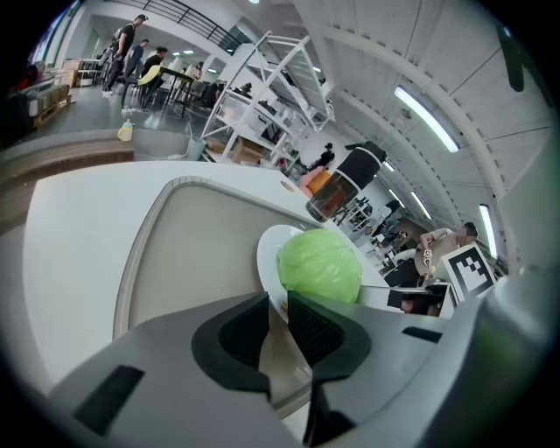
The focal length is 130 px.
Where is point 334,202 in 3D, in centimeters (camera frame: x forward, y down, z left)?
(32.8, -6.0, -14.7)

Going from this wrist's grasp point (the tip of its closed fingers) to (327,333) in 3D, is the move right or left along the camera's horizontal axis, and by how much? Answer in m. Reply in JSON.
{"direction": "right", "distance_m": 0.019}

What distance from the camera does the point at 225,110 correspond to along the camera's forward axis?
128.5 centimetres

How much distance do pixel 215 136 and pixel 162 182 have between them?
79.94 inches

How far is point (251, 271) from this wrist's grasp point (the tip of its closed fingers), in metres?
0.041

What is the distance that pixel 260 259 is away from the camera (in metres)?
0.134

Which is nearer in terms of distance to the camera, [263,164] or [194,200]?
[194,200]

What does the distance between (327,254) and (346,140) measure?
577.5 cm

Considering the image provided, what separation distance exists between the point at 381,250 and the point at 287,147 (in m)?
3.480

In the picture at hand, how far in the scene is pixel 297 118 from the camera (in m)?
1.722

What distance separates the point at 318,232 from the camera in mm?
128

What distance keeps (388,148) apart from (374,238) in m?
2.795

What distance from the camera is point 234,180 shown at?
0.237 meters

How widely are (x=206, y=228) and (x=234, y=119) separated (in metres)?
1.762

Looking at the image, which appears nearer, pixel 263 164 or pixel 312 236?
pixel 312 236

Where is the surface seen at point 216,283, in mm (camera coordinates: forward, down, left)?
(100, 49, 52)

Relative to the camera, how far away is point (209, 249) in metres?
0.117

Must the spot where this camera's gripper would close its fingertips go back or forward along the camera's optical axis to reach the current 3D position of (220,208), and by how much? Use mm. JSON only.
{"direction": "forward", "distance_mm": 53}

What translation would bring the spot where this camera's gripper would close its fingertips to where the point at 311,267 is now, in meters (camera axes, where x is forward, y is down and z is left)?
(0.002, -0.017, -0.021)

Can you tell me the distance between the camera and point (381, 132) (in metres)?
2.647

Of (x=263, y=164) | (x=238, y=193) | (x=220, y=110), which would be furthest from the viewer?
(x=263, y=164)

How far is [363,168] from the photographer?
27.1 cm

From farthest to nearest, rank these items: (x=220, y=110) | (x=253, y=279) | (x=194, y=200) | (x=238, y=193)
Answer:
(x=220, y=110)
(x=238, y=193)
(x=194, y=200)
(x=253, y=279)

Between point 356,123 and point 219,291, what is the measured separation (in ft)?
16.957

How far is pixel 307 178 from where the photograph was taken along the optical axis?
2077 mm

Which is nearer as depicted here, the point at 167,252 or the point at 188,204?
the point at 167,252

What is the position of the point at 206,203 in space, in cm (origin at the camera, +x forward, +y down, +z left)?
(15.5, -2.8, 9.0)
